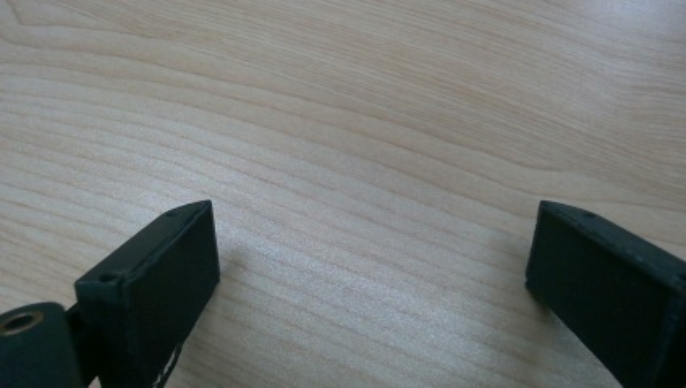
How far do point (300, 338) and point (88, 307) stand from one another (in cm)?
5.1

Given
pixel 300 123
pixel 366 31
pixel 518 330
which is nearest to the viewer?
pixel 518 330

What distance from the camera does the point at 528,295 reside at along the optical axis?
9.8cm

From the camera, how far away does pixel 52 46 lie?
5.61 inches

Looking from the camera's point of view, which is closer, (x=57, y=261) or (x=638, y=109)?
(x=57, y=261)

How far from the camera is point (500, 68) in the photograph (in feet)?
0.451

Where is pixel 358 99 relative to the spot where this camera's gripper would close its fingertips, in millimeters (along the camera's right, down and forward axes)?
(-3, -44, 18)

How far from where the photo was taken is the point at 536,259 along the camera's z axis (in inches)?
3.34

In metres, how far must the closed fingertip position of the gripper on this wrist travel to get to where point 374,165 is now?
0.019

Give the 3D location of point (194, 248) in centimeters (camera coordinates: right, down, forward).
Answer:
(-3.2, 1.2, 7.6)

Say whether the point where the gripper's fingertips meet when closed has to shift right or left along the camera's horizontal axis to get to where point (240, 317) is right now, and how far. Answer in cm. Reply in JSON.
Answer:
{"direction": "left", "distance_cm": 3.7}

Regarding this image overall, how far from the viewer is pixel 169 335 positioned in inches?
2.66

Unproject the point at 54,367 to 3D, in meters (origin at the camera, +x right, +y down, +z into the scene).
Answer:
(-0.040, 0.024, 0.048)

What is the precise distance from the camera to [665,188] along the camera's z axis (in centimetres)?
11.3

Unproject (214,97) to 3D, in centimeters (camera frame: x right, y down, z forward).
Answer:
(-4.7, -3.6, 13.1)

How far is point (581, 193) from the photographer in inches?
4.43

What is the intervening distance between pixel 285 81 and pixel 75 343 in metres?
0.106

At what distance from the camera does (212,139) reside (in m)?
0.122

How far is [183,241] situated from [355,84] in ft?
0.291

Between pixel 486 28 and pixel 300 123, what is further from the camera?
pixel 486 28

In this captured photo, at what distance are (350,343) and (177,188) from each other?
2.85 inches

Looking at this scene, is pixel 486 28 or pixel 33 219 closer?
pixel 33 219

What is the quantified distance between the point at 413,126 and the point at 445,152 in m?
0.015

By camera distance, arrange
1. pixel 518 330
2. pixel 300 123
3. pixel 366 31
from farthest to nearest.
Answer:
1. pixel 366 31
2. pixel 300 123
3. pixel 518 330

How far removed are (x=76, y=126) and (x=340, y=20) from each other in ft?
0.361

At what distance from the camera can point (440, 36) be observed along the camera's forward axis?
0.479 ft

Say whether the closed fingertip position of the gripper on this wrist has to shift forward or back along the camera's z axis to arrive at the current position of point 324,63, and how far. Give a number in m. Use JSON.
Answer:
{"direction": "forward", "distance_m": 0.026}
